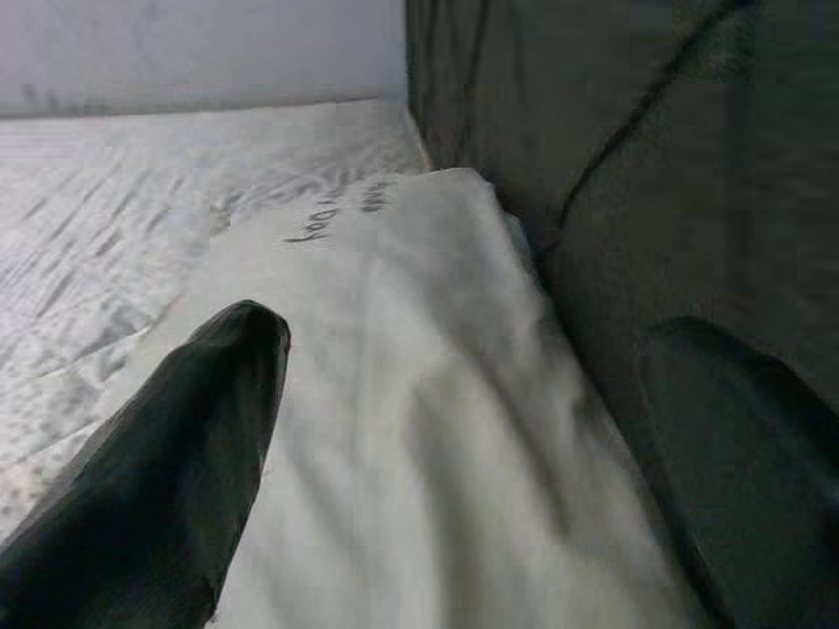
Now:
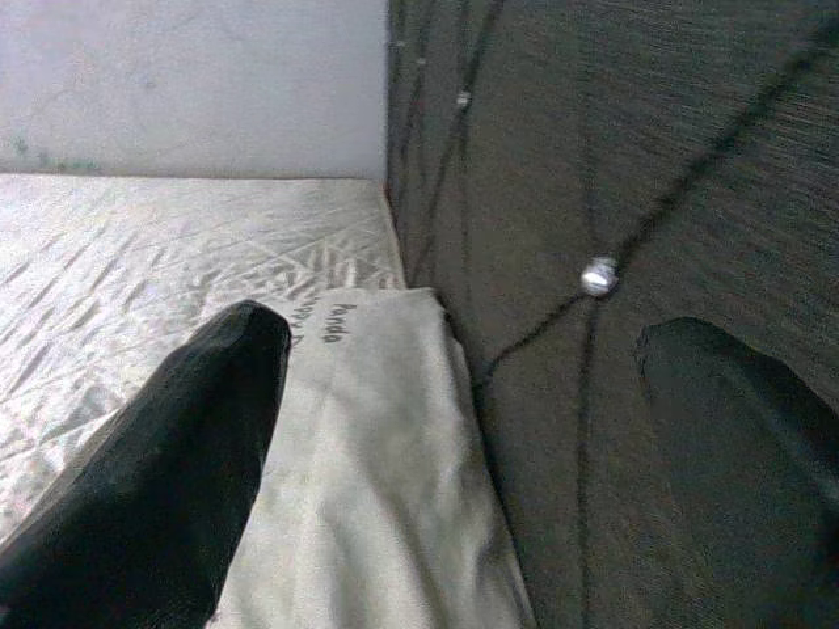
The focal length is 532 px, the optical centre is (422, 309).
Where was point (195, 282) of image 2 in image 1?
[219, 205]
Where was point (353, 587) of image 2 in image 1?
[430, 435]
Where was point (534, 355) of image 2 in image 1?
[633, 155]
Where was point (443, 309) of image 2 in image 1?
[492, 185]
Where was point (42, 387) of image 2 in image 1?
[70, 309]
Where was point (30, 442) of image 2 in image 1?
[63, 360]
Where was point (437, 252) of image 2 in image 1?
[479, 128]
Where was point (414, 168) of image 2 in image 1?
[444, 53]
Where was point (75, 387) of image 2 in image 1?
[103, 307]
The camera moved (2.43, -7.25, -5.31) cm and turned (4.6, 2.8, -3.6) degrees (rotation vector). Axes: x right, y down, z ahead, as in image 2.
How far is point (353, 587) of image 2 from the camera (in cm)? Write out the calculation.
Match in image 1: (430, 435)
Lens distortion: small
Corrected for the turn = (430, 435) rotated by (-4.6, -2.8, 3.6) degrees = (394, 481)
Shift in y = 481 - 587 = -106 px
Pixels from centre = 481 - 309 = 172 px
Depth = (focal length · move down - pixels from centre · move ahead) / shift = (532 · (-7.25) - 172 · (-5.31)) / (-106) = (-3857 - (-913.32)) / (-106) = -2943.68 / (-106) = 27.8 cm
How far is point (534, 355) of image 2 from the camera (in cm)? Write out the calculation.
Match in image 1: (633, 155)
Lens distortion: small
Corrected for the turn = (633, 155) rotated by (-4.6, -2.8, 3.6) degrees = (607, 215)
Shift in y = 215 - 355 = -140 px
Pixels from centre = 215 - 309 = -94 px
Depth = (focal length · move down - pixels from centre · move ahead) / shift = (532 · (-7.25) - (-94) · (-5.31)) / (-140) = (-3857 - 499.14) / (-140) = -4356.14 / (-140) = 31.1 cm
